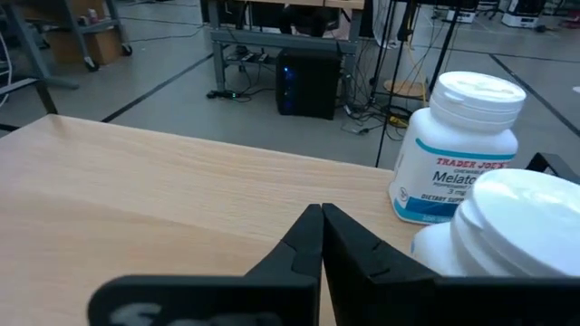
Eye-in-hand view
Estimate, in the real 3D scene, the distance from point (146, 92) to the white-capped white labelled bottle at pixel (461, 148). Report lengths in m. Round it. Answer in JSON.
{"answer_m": 2.9}
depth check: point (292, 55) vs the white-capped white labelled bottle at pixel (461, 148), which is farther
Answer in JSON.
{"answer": "point (292, 55)"}
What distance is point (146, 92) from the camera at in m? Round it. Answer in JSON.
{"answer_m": 2.6}
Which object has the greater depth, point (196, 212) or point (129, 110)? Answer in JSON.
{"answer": "point (129, 110)"}
